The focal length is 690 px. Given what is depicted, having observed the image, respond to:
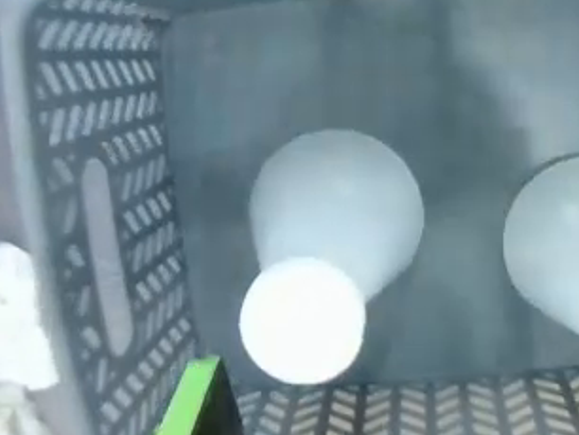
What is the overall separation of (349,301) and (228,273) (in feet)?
0.52

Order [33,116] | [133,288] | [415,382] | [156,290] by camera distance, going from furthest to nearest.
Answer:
[415,382] → [156,290] → [133,288] → [33,116]

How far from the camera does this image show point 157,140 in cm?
33.6

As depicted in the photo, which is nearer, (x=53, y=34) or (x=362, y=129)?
(x=53, y=34)

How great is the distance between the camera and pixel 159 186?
33.5 centimetres

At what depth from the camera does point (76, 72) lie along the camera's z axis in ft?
0.85

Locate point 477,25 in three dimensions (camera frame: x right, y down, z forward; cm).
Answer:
(8.8, -9.0, 30.7)

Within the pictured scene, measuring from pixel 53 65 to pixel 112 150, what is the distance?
0.184 feet

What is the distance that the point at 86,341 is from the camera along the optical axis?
0.26 meters

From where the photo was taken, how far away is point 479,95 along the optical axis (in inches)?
12.39

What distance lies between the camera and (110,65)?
28.6 centimetres

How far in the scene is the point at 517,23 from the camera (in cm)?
30.3

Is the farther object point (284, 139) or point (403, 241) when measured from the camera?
point (284, 139)

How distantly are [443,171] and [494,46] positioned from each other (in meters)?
0.07

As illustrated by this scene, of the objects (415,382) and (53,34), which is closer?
(53,34)

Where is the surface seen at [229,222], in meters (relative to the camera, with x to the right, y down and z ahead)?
(-0.031, 0.003, 0.352)

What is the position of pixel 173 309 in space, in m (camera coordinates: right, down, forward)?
(-0.059, 0.046, 0.342)

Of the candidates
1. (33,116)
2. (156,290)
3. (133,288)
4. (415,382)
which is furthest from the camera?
(415,382)

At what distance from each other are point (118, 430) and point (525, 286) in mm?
197

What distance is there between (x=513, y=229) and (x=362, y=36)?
0.12 meters

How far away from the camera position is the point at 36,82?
233mm

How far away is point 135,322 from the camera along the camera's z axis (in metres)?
0.30

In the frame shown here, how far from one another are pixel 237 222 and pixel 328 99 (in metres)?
0.08
